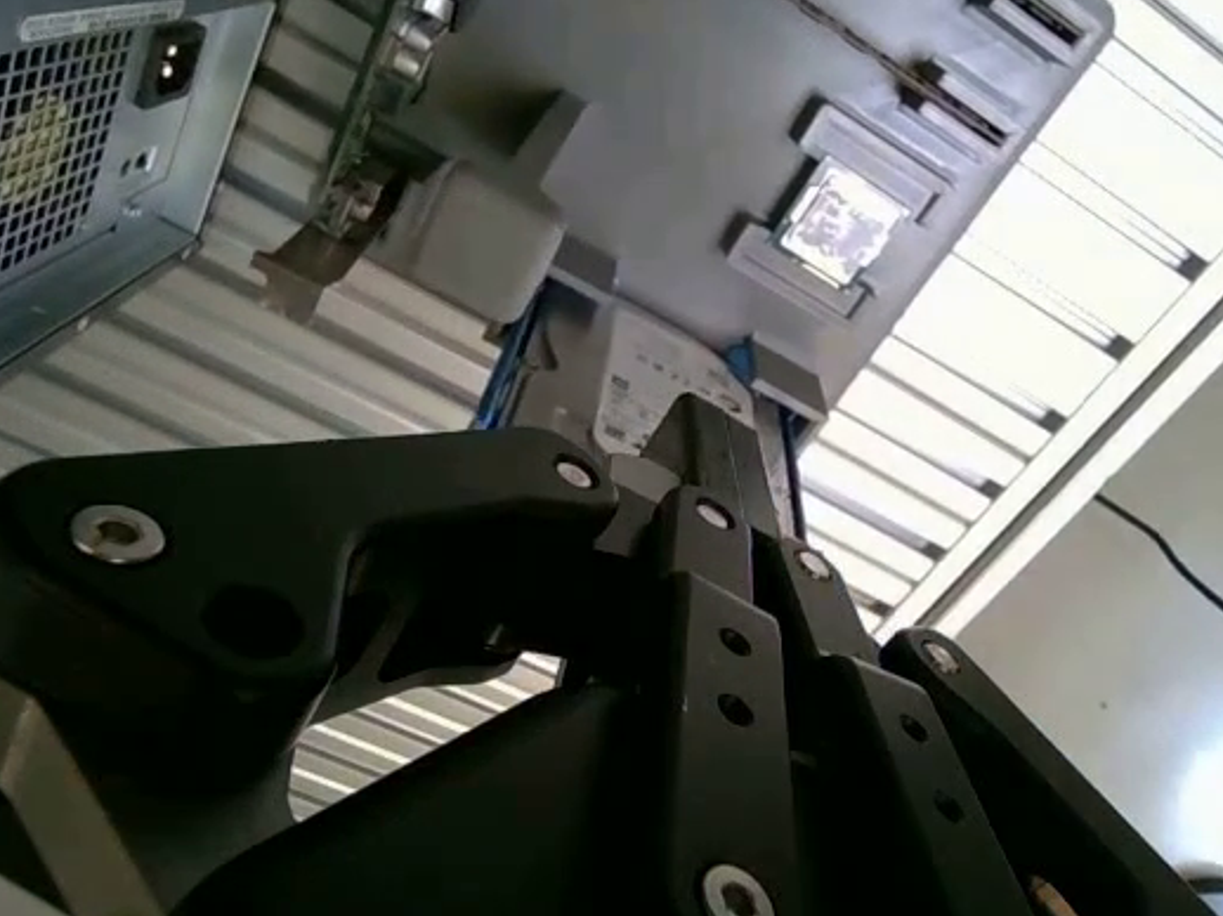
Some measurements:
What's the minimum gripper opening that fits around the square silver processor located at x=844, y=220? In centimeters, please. I'd put it at 4 centimeters.
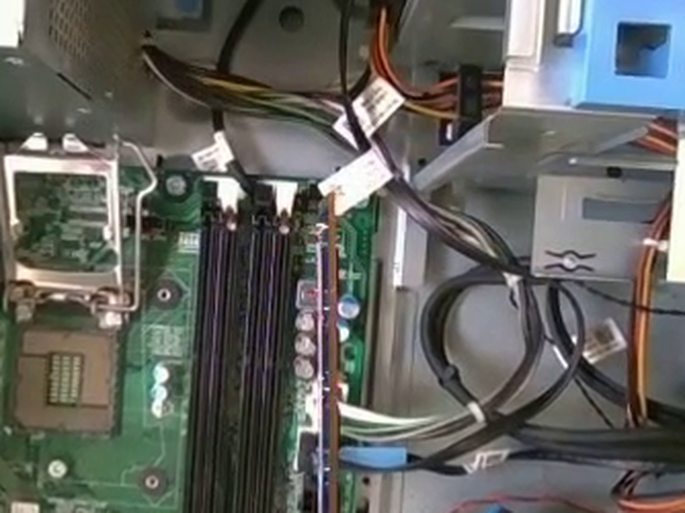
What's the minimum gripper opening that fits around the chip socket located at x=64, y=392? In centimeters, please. I'd put it at 4 centimeters.
